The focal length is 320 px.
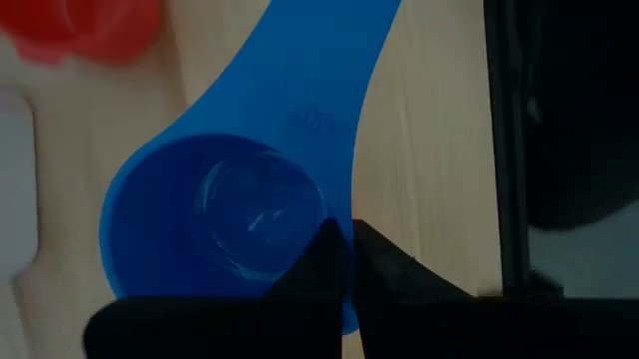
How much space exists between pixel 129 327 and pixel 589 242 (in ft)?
0.95

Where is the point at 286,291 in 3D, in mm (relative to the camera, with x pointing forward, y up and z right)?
(61, -20, -7)

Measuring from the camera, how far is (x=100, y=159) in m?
0.20

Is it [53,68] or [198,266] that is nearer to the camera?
[198,266]

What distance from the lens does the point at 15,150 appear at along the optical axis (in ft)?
0.63

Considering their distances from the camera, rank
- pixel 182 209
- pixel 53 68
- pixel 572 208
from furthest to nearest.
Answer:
pixel 572 208 → pixel 53 68 → pixel 182 209

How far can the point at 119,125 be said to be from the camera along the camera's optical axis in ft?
0.65

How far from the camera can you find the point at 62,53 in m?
0.15

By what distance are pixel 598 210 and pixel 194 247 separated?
264mm

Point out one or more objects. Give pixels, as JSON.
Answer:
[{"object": "handle", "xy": [319, 69]}]

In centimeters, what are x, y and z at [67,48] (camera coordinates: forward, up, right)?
(15.2, 6.4, -12.1)

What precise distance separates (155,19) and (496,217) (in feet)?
0.82

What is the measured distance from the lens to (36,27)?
0.17 meters

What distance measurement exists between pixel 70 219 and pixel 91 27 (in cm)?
11.7

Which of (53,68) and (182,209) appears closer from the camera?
(182,209)

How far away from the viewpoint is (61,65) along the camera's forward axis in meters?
0.19

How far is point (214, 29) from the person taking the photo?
19.3 centimetres

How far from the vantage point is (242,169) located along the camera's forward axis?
13.1 centimetres
